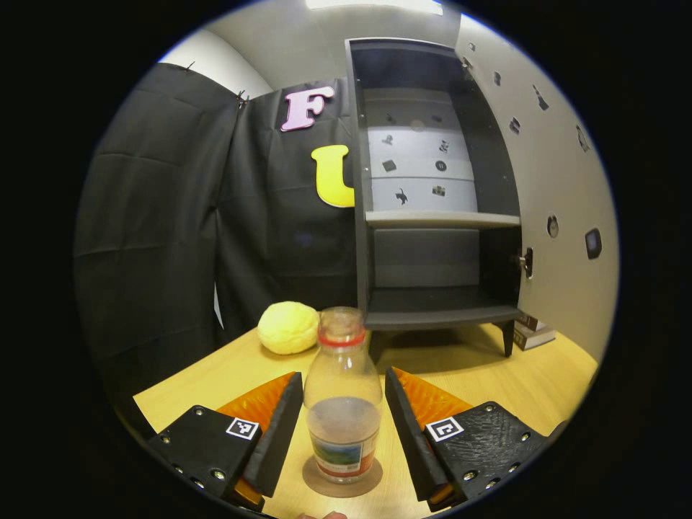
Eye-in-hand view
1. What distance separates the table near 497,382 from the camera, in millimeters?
330 millimeters.
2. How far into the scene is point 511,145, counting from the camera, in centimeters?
36.9 centimeters.
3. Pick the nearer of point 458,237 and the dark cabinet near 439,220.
The dark cabinet near 439,220.
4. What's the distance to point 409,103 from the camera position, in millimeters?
632 millimeters.
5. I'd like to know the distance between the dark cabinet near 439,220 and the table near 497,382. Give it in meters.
0.403 meters.
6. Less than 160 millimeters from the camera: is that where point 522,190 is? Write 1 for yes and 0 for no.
0
